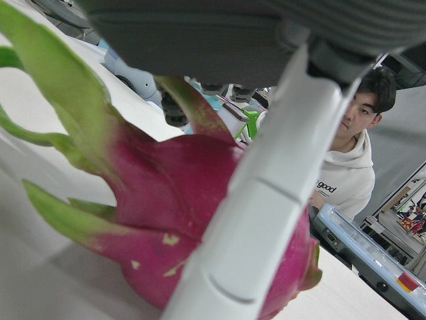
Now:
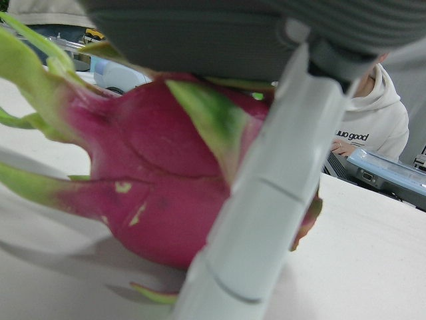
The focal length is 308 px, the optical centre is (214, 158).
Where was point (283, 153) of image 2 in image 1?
moved
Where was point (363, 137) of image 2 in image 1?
[330, 188]
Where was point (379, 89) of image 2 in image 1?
[358, 151]
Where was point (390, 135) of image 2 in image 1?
[354, 195]
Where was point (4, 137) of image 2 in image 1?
[16, 115]
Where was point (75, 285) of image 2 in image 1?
out of view
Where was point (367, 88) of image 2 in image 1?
[348, 145]
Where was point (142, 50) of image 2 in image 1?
on the gripper
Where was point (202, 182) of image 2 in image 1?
hidden
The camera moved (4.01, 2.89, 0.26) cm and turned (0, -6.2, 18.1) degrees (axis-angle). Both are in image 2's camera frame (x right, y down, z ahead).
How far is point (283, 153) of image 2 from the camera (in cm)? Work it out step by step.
Match in image 1: it moved, so can't triangulate
Depth ≈ 6.5 cm
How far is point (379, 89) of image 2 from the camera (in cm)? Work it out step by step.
Match in image 1: (358, 151)
Lens distortion: small
Corrected for the turn = (358, 151) rotated by (0, 6.2, -18.1) degrees = (390, 98)
Parallax in x = 390 − 379 = 11 px
Pixels from centre = 390 − 214 = 176 px
Depth = (focal length × move right − pixels from centre × move ahead) / parallax = (308 × 4.01 − 176 × 0.26) / 11 = (1235.08 − 45.76) / 11 = 1189.32 / 11 = 108.1 cm
